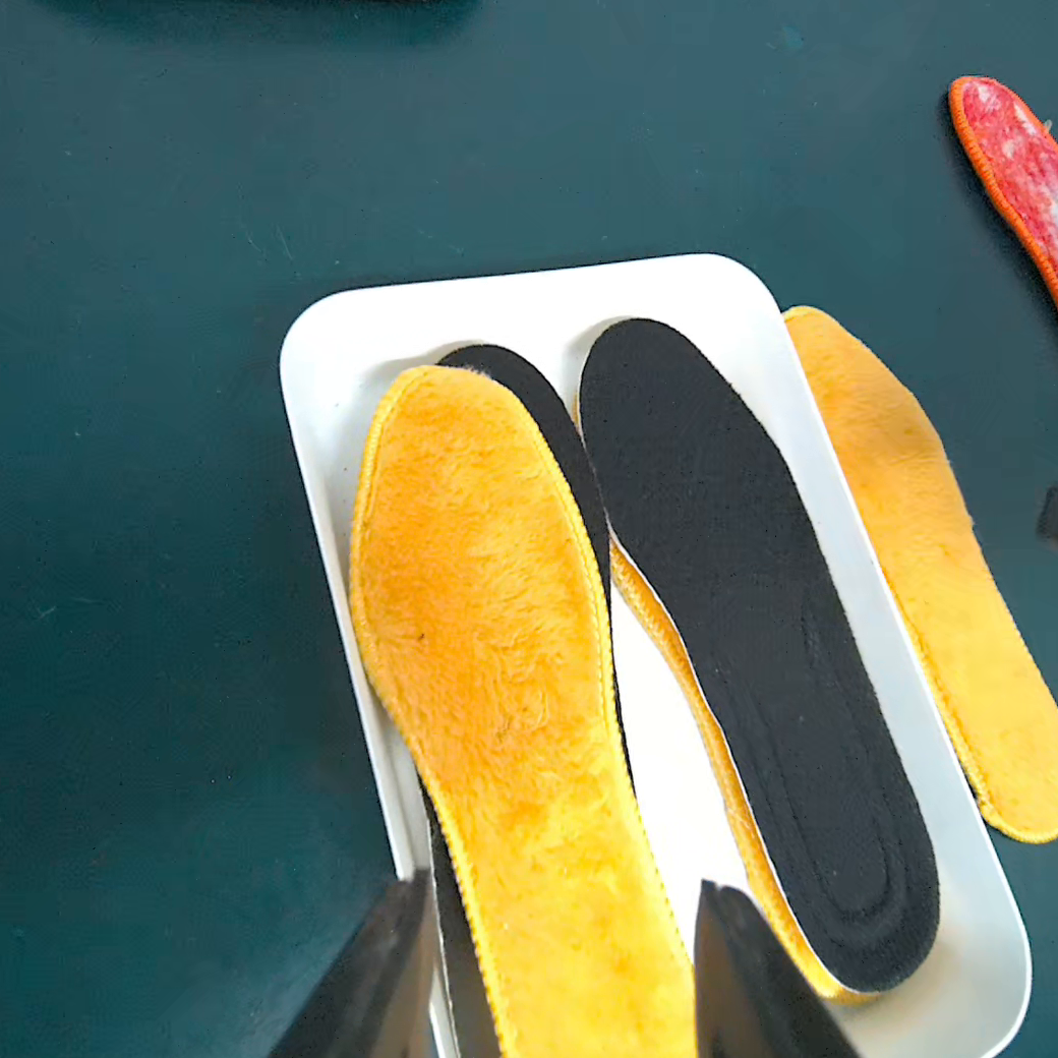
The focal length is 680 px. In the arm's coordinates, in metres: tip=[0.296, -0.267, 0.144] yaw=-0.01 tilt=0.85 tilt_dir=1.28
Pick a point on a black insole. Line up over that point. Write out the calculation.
Black insole: pixel (704, 504)
Spot straight below the gripper: (462, 864)
Offset right in the image ~ 0.084 m
Offset up in the image ~ 0.111 m
Image right, in the arm's axes = (cos(yaw), sin(yaw)) = (cos(-0.01), sin(-0.01)) = (1.000, -0.010)
Image up, in the arm's axes = (-sin(yaw), cos(yaw)) = (0.010, 1.000)
Move = offset right * image right + offset up * image up = 0.084 * (1.000, -0.010) + 0.111 * (0.010, 1.000) = (0.085, 0.110) m
New position = tip + move = (0.296, -0.267) + (0.085, 0.110) = (0.381, -0.157) m
Distance to move = sqrt(0.085**2 + 0.110**2) = 0.139 m
Already lined up (within 0.02 m)? 0.139 >= 0.02, so no
